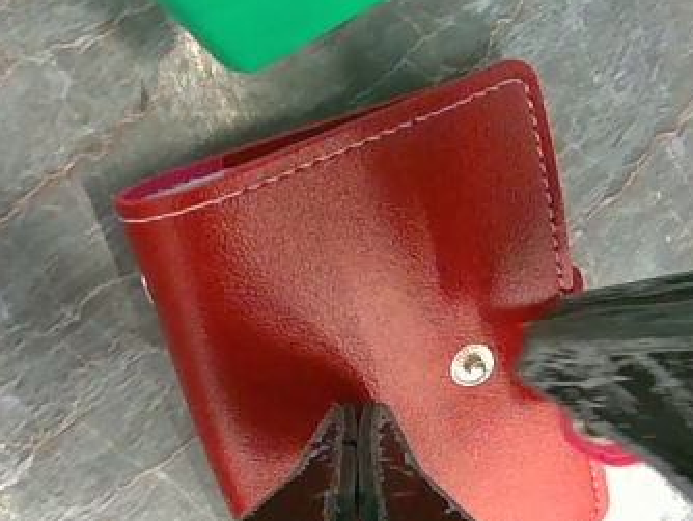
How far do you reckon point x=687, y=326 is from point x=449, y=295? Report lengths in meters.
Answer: 0.047 meters
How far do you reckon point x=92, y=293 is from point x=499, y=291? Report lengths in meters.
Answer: 0.073 meters
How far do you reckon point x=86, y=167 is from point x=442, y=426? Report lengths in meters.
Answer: 0.080 meters
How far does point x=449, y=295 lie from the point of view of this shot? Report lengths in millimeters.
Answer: 149 millimeters
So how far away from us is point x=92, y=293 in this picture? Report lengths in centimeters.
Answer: 13.9 centimeters
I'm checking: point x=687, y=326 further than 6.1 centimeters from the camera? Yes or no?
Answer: yes
